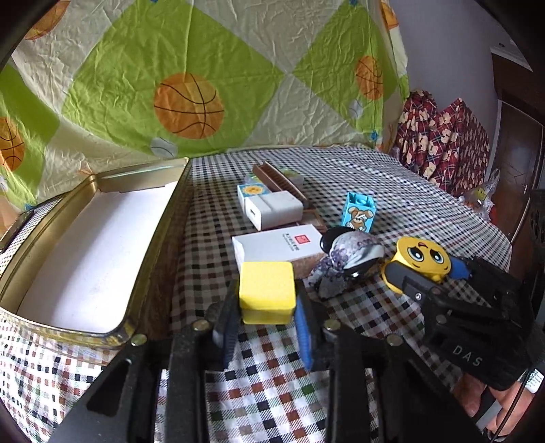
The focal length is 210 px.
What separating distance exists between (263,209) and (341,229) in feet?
0.23

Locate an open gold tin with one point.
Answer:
[65, 328]

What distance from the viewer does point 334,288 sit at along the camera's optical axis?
142 mm

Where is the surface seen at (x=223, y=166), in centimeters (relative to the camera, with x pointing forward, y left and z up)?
(39.8, 8.5, 13.3)

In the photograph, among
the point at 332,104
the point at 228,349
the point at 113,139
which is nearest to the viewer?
the point at 228,349

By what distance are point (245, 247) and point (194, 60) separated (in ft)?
1.35

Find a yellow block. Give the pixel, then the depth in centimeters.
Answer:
(267,289), 10.2 centimeters

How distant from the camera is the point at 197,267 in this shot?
6.93 inches

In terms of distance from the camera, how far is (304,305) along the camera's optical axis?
91 millimetres

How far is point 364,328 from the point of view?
0.13 m

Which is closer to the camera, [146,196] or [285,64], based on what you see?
[146,196]

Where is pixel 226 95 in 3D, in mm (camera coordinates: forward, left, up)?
(377, 88, 300)

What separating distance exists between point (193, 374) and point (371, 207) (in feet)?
0.71

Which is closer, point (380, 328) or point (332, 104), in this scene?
point (380, 328)

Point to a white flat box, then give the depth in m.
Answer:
(277, 243), 0.168 m

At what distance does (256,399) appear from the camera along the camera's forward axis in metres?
0.09

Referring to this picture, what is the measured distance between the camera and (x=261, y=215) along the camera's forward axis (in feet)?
0.60

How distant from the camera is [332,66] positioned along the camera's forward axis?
41.5 centimetres

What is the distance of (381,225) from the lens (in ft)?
0.80

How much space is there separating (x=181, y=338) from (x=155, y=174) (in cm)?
30.1
